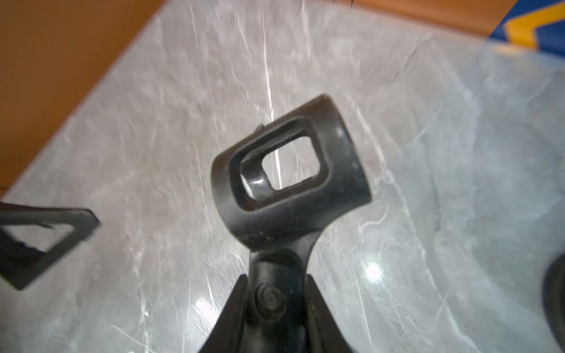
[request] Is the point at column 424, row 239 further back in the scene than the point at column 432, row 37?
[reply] no
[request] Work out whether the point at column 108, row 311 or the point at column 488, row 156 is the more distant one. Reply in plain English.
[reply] Of the point at column 108, row 311 and the point at column 488, row 156, the more distant from the viewpoint is the point at column 108, row 311.
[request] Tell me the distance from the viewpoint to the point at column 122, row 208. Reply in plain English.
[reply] The point at column 122, row 208 is at a depth of 0.31m.
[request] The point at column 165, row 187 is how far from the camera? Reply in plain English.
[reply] The camera sees the point at column 165, row 187 at a depth of 0.30m.
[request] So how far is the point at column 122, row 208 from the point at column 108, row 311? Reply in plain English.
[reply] distance from the point at column 122, row 208 to the point at column 108, row 311 is roughly 0.13m
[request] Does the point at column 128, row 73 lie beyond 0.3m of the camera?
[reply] yes
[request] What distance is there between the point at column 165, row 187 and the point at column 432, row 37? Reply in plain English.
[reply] Taking depth into account, the point at column 165, row 187 and the point at column 432, row 37 are 0.43m apart.
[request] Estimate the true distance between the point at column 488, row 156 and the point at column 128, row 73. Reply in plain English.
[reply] The distance from the point at column 488, row 156 to the point at column 128, row 73 is 0.60m.
